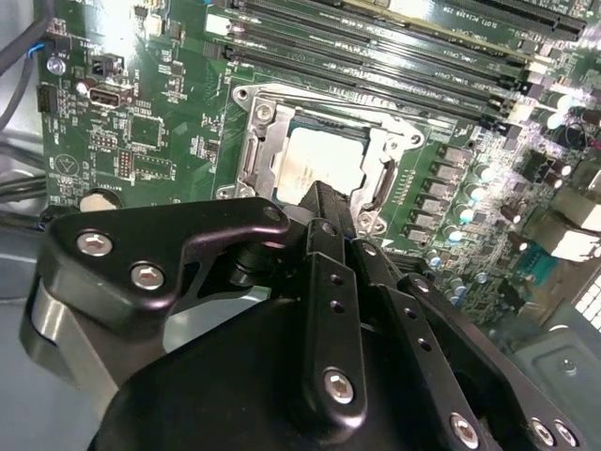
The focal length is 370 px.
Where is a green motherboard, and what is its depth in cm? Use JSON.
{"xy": [486, 79], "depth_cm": 18.5}
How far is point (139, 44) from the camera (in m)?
0.17
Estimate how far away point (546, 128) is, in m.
0.20
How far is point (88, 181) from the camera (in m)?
0.21
